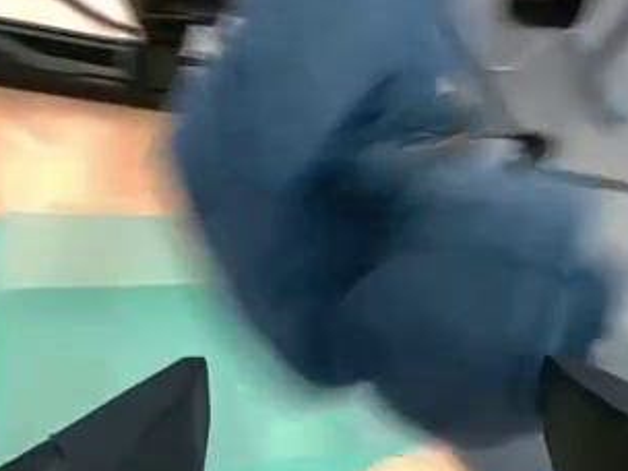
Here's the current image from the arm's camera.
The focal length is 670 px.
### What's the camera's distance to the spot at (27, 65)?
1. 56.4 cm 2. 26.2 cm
1

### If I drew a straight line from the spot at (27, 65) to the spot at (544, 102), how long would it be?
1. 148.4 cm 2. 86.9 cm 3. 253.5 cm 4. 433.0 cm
3

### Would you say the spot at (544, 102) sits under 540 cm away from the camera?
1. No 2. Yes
2

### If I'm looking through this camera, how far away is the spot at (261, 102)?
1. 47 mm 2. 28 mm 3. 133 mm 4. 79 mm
3

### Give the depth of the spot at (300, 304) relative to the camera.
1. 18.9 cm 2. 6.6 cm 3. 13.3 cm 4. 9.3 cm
3

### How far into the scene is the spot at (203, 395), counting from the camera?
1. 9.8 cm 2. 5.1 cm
1

